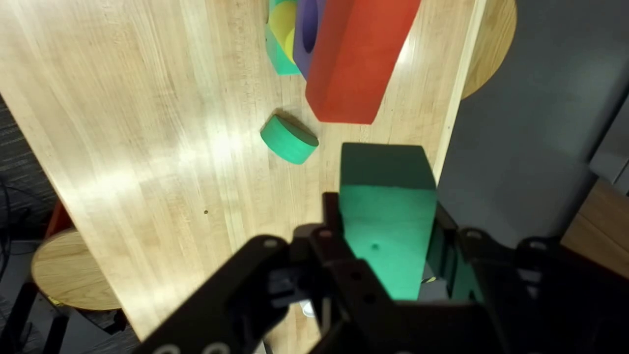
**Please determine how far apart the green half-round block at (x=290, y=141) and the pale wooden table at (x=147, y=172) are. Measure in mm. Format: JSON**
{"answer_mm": 203}

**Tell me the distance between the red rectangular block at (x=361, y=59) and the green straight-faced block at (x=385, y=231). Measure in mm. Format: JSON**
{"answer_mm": 96}

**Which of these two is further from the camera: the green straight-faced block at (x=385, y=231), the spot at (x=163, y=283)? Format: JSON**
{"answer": "spot at (x=163, y=283)"}

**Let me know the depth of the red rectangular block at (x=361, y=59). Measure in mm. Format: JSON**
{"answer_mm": 193}

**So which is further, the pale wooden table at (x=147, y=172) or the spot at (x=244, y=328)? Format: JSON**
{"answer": "pale wooden table at (x=147, y=172)"}

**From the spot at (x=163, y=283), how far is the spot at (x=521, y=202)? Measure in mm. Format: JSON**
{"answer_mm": 2684}

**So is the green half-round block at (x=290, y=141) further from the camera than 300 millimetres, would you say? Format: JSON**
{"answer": true}

